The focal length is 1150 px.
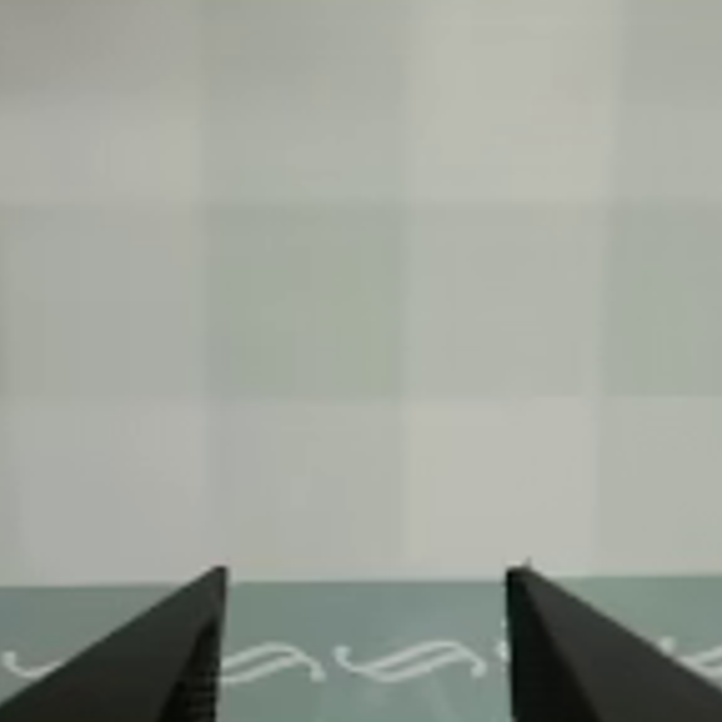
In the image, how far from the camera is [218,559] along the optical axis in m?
0.260

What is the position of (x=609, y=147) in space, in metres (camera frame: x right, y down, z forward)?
(0.053, -0.045, 0.244)

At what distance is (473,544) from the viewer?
26.2 centimetres

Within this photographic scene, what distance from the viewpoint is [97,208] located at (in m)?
0.240

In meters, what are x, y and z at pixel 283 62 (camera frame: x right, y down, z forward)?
(-0.016, -0.061, 0.236)

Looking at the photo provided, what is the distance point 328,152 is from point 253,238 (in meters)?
0.024

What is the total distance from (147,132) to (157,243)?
0.90 inches

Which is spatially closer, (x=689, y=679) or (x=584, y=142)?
(x=689, y=679)

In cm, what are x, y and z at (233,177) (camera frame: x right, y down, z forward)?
(-2.7, -3.8, 24.1)

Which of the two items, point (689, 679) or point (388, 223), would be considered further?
point (388, 223)

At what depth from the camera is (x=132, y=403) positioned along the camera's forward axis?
0.250m

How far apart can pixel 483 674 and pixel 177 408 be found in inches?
3.79

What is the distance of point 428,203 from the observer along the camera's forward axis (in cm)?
24.4

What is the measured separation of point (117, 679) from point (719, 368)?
0.162m

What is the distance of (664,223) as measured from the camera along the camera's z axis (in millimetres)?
248

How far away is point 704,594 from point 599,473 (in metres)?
0.041

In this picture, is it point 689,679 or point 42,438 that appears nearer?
point 689,679

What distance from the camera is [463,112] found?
0.241m

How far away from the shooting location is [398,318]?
9.81 inches

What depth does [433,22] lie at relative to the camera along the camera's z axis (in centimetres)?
23.6

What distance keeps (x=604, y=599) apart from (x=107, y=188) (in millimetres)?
146
